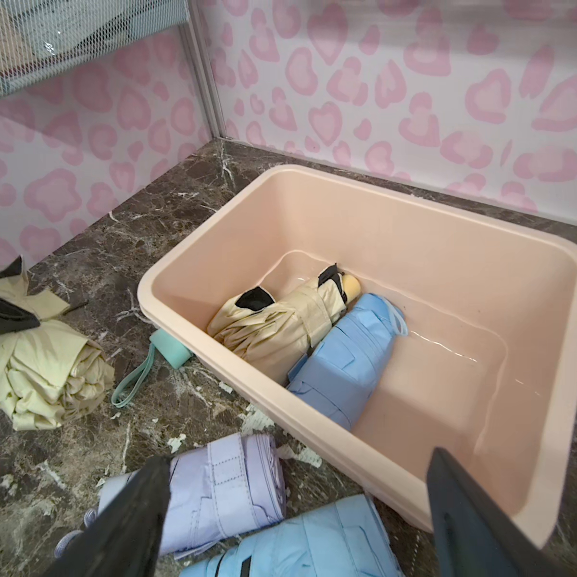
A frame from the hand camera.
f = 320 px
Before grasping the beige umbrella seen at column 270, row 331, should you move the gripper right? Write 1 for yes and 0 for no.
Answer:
0
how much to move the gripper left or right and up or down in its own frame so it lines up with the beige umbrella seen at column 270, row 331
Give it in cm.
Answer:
left: 1.7 centimeters, down: 8.0 centimeters
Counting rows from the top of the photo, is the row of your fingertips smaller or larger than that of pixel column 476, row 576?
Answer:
smaller
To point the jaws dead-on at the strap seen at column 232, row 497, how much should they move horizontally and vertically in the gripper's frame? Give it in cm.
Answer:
left: 4.5 centimeters, down: 16.6 centimeters
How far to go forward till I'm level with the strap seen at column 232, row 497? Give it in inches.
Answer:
3.9 inches
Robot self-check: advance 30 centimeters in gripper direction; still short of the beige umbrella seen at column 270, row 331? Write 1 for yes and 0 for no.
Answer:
0
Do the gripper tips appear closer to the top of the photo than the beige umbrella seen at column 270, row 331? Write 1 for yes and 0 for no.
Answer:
0
